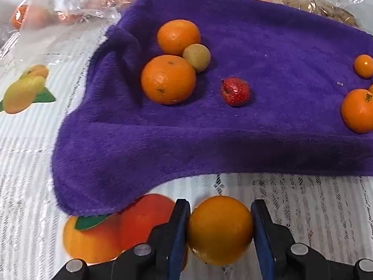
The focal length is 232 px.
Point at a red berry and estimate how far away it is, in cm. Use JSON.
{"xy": [236, 92], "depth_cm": 17.0}
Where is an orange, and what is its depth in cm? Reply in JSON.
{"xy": [220, 234], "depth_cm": 9.8}
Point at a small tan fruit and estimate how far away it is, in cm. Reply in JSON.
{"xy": [197, 57], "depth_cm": 18.3}
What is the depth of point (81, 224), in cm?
12.1
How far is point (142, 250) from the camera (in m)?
0.07
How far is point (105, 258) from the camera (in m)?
0.11
